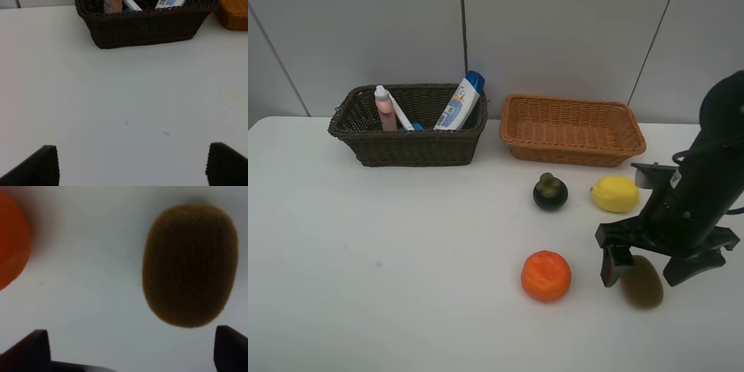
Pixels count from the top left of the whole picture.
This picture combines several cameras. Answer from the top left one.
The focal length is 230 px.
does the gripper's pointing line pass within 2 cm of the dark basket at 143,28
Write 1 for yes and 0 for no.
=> 0
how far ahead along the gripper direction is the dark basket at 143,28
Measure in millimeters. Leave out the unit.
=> 376
